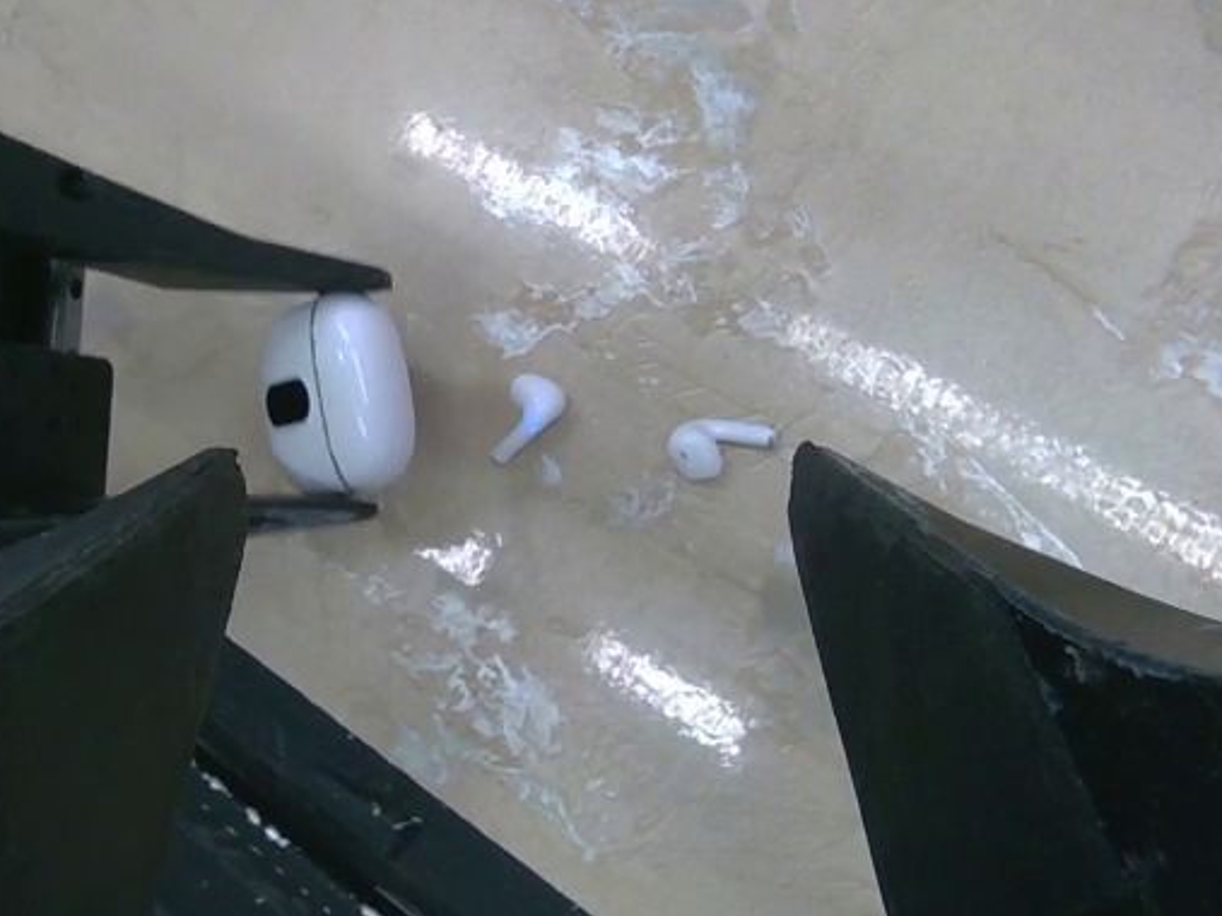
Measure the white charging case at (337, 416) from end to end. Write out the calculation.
Real size ≈ 5.0 cm
Opposite edges: (337, 295), (337, 490)
Size in the image = 490 − 295 = 195 px
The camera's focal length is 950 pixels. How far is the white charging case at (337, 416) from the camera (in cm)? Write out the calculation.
Depth = focal length × real size / size in the image = 950 × 5.0 / 195 = 24.4 cm
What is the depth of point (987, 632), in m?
0.09
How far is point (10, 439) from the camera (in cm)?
22.5
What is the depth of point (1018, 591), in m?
0.09
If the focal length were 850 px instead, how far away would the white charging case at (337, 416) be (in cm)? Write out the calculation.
Depth = focal length × real size / size in the image = 850 × 5.0 / 195 = 21.8 cm
